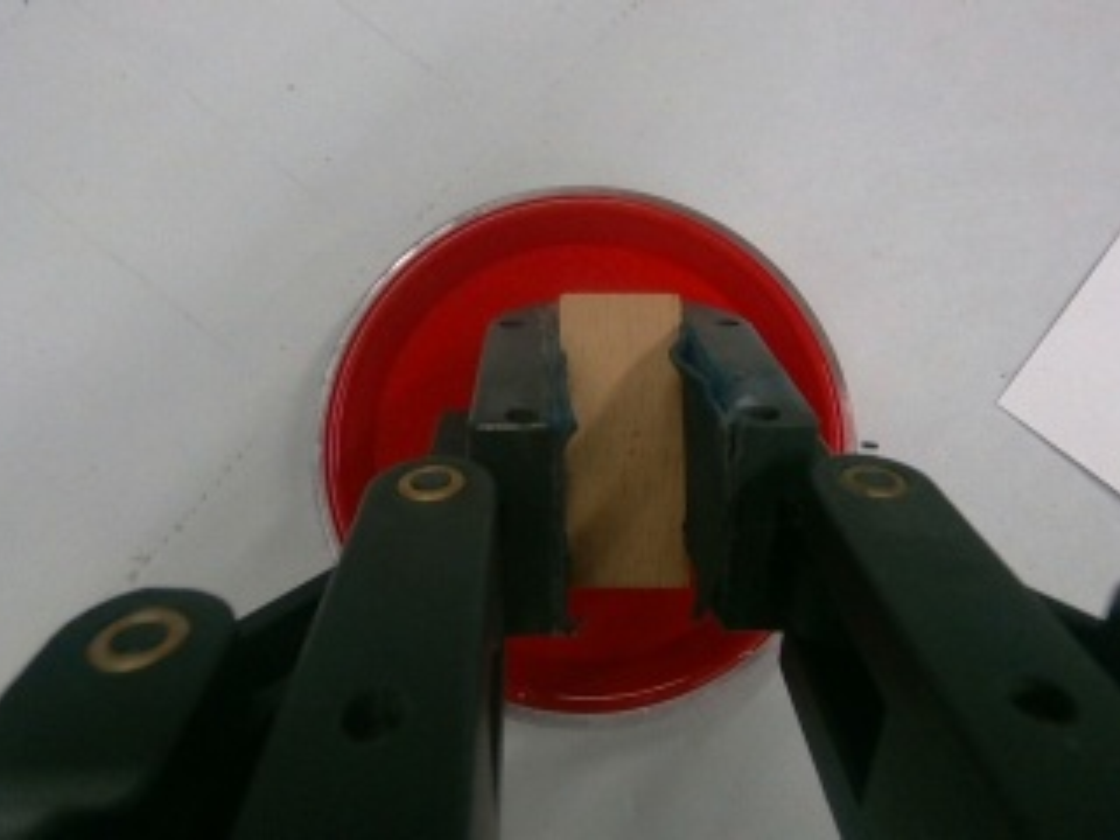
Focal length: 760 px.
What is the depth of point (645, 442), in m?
0.100
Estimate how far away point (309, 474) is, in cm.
12.2
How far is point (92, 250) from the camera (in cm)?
12.6
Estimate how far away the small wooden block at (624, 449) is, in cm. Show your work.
Physical size: about 3.9 cm
Opposite edges: (620, 294), (628, 584)
Size in pixels = sqrt((628 - 620)^2 + (584 - 294)^2) = 290 px
Distance = focal length * physical size / size in pixels = 760 * 3.9 / 290 = 10.2 cm
